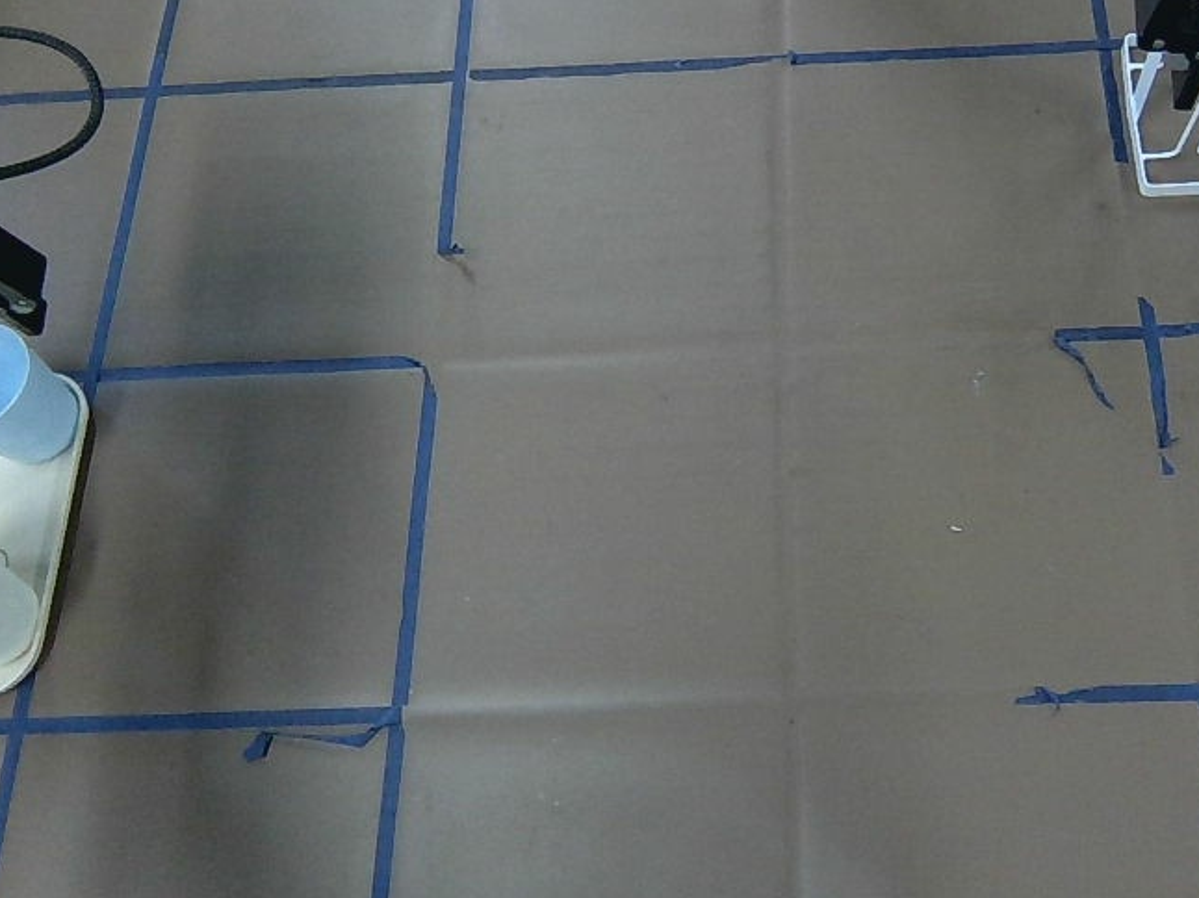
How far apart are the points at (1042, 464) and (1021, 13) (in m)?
0.365
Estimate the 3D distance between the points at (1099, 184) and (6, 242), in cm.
68.2
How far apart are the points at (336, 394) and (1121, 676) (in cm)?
54.8
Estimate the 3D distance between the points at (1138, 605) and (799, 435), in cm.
23.9
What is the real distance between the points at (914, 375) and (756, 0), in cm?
33.7
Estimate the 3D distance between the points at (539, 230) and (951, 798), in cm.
47.8
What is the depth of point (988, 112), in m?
0.951
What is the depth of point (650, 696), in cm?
79.4
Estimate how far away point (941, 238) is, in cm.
91.1
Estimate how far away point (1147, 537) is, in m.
0.820
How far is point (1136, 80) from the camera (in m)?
0.937
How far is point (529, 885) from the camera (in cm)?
75.0
